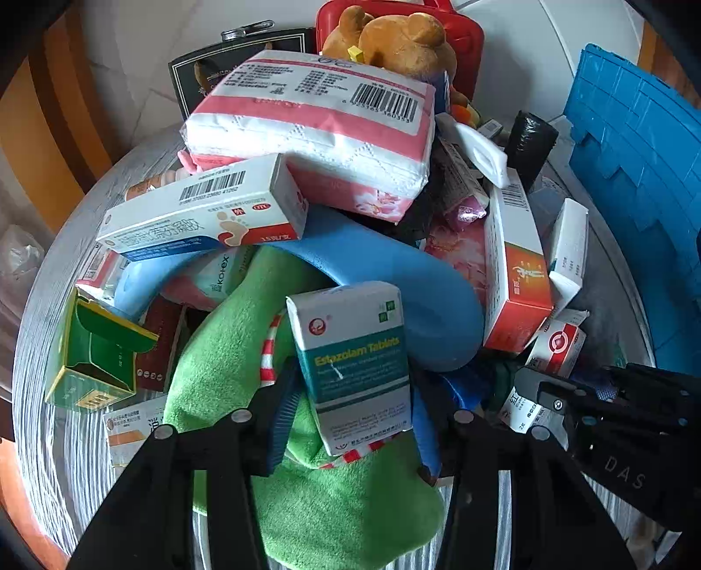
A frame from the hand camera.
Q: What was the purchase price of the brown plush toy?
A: The purchase price cannot be determined from the photo.
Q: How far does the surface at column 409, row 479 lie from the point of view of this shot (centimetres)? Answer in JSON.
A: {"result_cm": 10.7}
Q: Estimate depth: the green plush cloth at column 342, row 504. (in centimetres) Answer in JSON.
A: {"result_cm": 9.3}
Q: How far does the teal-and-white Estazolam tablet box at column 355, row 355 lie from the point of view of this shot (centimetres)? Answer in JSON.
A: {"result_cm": 9.6}
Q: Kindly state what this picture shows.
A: The picture shows a black gripper positioned over a heap of assorted boxes, packages and soft items on a round, silvery surface.
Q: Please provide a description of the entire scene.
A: A cluttered pile of medicine boxes, soft packages and plush items rests on a round, silvery surface. Black gripper fingers extend from the bottom of the view around a teal-and-white box lying on green plush material. A blue plastic crate stands at the right, and a brown plush toy and a red case are visible at the back.
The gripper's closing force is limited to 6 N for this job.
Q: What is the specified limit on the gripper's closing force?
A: The closing force is limited to 6 N.
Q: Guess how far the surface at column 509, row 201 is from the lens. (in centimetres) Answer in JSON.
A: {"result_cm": 13.5}
